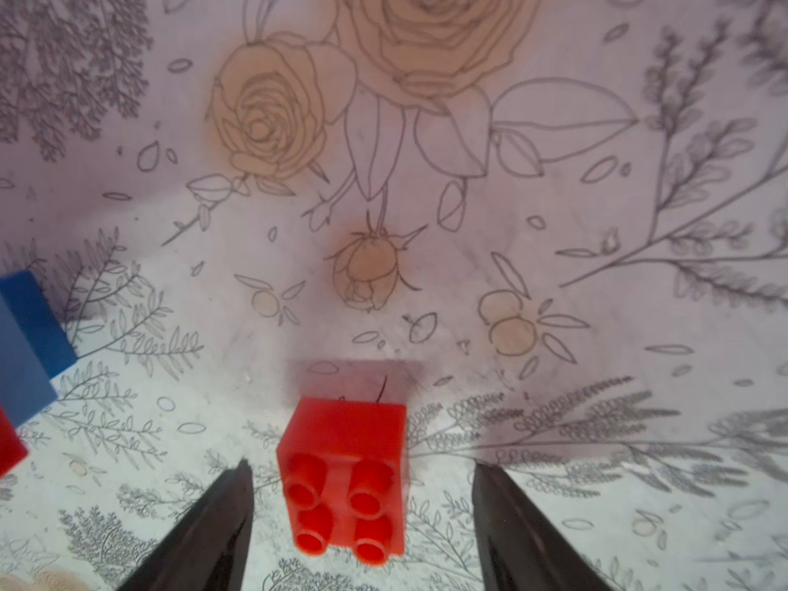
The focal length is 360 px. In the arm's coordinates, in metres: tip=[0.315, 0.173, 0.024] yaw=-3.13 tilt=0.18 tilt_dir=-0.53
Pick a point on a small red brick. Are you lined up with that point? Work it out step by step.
Small red brick: pixel (343, 473)
Going straight down, the gripper lands at: (378, 496)
Offset right in the picture ~ -0.008 m
Offset up in the picture ~ 0.011 m
Picture right, in the arm's axes = (cos(yaw), sin(yaw)) = (cos(-3.13), sin(-3.13)) = (-1.000, -0.012)
Picture up, in the arm's axes = (-sin(yaw), cos(yaw)) = (0.012, -1.000)
Move = offset right * picture right + offset up * picture up = -0.008 * (-1.000, -0.012) + 0.011 * (0.012, -1.000) = (0.008, -0.011) m
New position = tip + move = (0.315, 0.173) + (0.008, -0.011) = (0.323, 0.162) m
Length of the move = sqrt(0.008**2 + (-0.011)**2) = 0.014 m
Lined up (within 0.02 m)? 0.014 < 0.02, so yes
